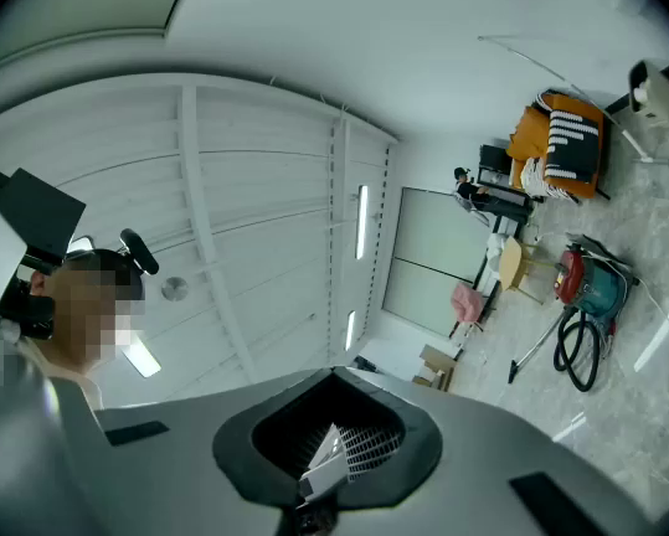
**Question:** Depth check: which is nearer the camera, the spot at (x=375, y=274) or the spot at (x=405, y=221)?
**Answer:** the spot at (x=405, y=221)

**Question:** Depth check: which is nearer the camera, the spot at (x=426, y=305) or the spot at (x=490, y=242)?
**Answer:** the spot at (x=490, y=242)

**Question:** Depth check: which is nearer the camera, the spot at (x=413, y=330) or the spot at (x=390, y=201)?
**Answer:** the spot at (x=390, y=201)

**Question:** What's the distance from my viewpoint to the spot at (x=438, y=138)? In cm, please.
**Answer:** 296 cm

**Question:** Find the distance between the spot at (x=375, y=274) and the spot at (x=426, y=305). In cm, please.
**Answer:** 163 cm

